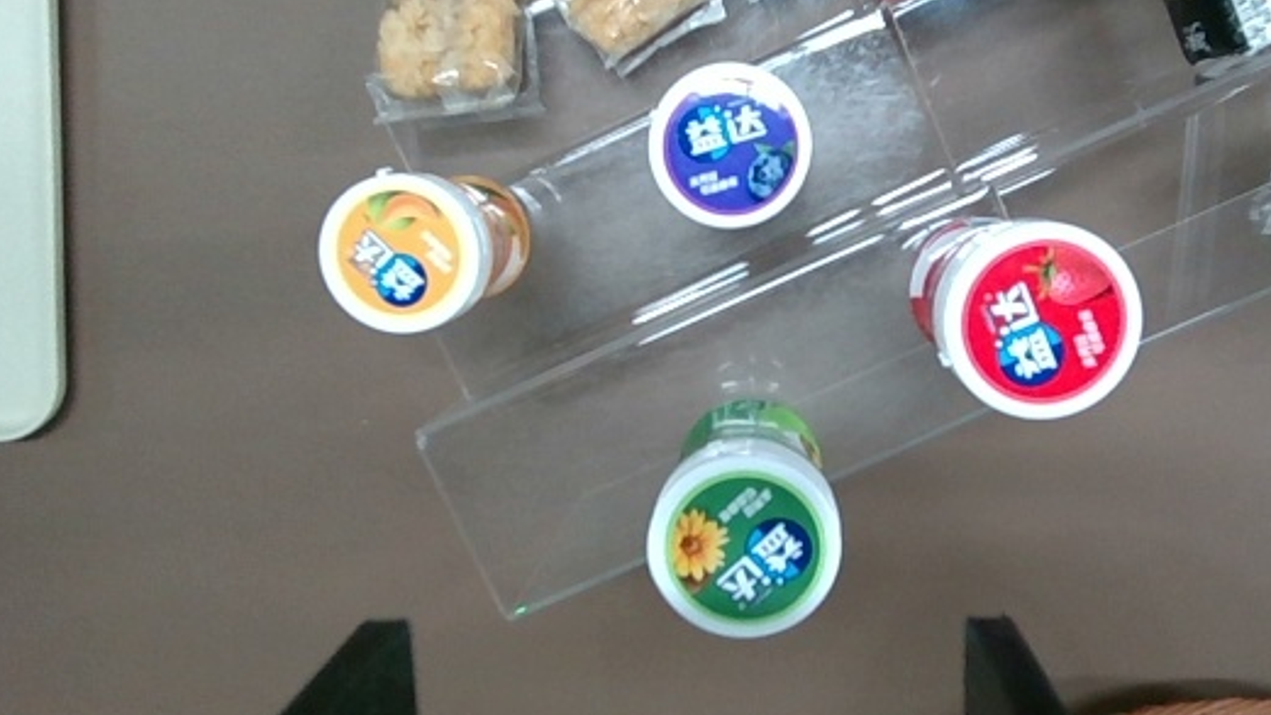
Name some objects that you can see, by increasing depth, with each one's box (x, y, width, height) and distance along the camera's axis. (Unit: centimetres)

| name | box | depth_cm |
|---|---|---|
| red-labeled white jar | [910, 220, 234, 200] | 25.7 |
| green-labeled white jar | [646, 400, 196, 239] | 26.6 |
| blue-labeled white jar | [649, 63, 163, 166] | 31.5 |

